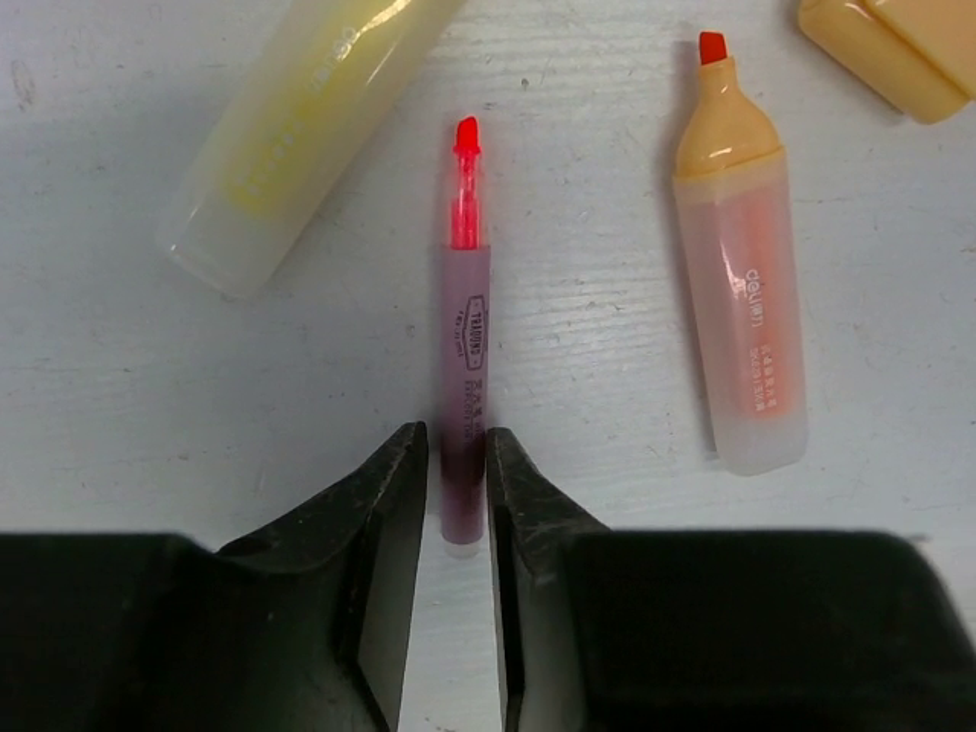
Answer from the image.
> If you measured the orange highlighter at column 729, row 176 with a tape, what would you get along its longest side? Tell me briefly.
The physical length of the orange highlighter at column 729, row 176 comes to roughly 4 inches.
> how wide would u say the orange highlighter at column 729, row 176 is
Tell me briefly.
Edge to edge, the orange highlighter at column 729, row 176 spans 1 inch.
